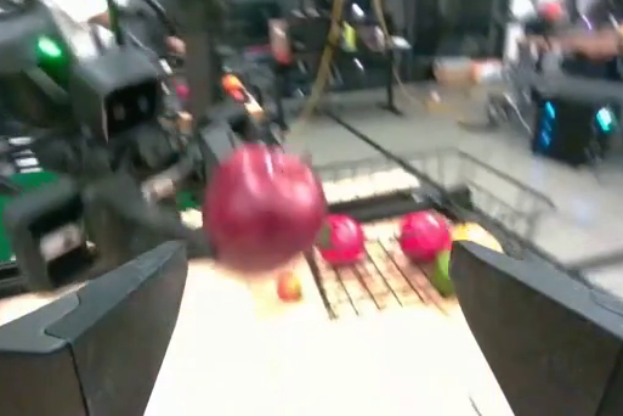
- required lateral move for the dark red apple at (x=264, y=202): left
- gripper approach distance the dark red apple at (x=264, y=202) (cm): 5.9
